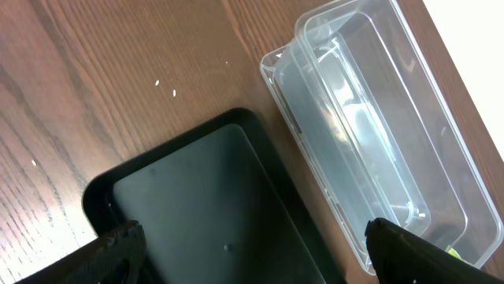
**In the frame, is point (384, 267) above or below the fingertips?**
Below.

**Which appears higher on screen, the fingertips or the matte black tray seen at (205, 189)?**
The matte black tray seen at (205, 189).

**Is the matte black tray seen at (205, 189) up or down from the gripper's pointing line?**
Down.

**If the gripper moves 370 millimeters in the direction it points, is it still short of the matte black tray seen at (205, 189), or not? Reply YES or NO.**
NO.

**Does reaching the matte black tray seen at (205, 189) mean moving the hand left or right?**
Left.

